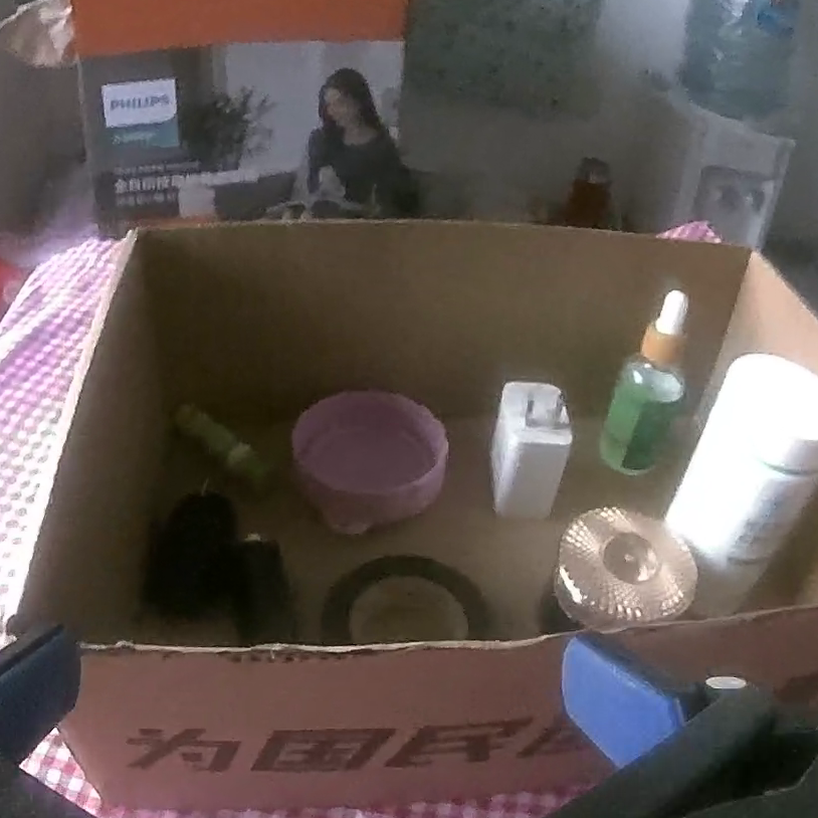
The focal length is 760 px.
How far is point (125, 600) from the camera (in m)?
0.26
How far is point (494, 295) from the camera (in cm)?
33.8
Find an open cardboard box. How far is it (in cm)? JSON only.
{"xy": [350, 727], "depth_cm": 18.7}
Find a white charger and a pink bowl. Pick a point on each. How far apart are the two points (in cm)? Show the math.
White charger: at (531, 450), depth ≈ 30.6 cm
Pink bowl: at (370, 465), depth ≈ 33.5 cm
Offset in the image plane ≈ 6.6 cm
Depth offset = 33.5 − 30.6 = 2.9 cm
Straight-line distance = √(offset in the image plane² + depth offset²) = √(6.6² + 2.9²) = 7.2 cm
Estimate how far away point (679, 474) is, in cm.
35.6
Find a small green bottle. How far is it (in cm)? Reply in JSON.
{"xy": [219, 445], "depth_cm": 34.6}
